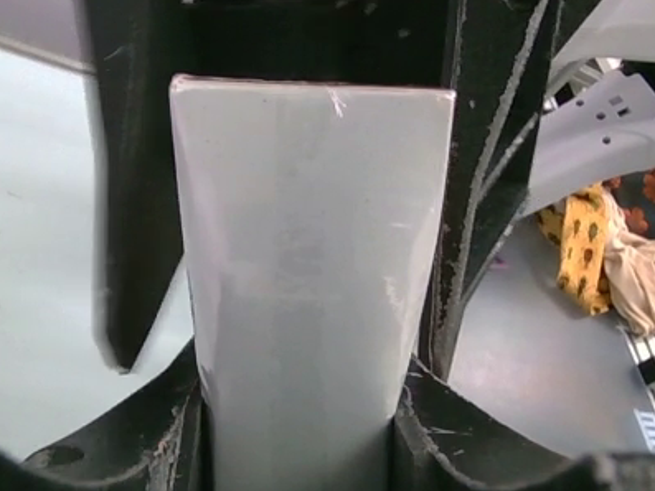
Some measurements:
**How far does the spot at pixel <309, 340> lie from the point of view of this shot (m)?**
Approximately 0.087 m.

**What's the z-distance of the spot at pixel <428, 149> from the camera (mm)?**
That's 84 mm.

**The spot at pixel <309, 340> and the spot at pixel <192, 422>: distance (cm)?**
approx 2.2 cm

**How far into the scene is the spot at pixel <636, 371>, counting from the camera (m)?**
0.789 m from the camera.

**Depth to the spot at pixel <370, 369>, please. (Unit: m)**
0.088 m or so.

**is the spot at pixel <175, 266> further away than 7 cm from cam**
Yes.

